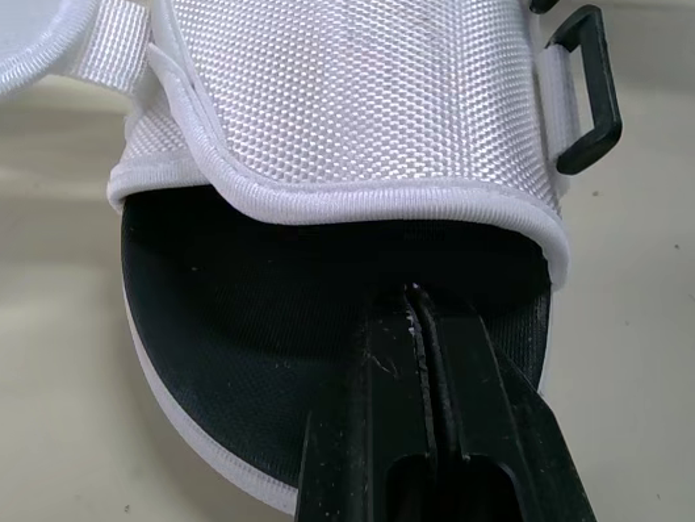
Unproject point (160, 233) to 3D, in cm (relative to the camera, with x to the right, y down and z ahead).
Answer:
(-3.9, -0.6, 11.0)

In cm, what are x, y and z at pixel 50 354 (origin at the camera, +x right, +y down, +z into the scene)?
(-6.5, 2.1, 11.4)

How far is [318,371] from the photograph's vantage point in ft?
0.314

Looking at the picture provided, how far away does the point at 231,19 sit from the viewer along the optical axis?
101 mm

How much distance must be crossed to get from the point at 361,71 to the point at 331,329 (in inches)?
1.90

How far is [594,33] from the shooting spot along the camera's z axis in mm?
97

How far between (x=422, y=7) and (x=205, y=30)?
4.3 centimetres

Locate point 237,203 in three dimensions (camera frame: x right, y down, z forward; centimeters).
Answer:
(-1.9, -1.0, 8.7)

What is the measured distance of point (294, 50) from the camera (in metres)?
0.096

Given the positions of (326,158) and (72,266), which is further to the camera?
(72,266)

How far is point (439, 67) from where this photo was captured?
0.310ft

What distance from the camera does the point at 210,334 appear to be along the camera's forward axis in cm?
10.0

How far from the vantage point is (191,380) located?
0.311 feet

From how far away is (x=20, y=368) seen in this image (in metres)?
0.112

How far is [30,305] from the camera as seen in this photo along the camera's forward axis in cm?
12.0

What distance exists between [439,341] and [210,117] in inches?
2.26

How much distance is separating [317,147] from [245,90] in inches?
0.77

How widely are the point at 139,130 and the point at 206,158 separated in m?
0.031

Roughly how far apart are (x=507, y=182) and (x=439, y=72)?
0.080 ft
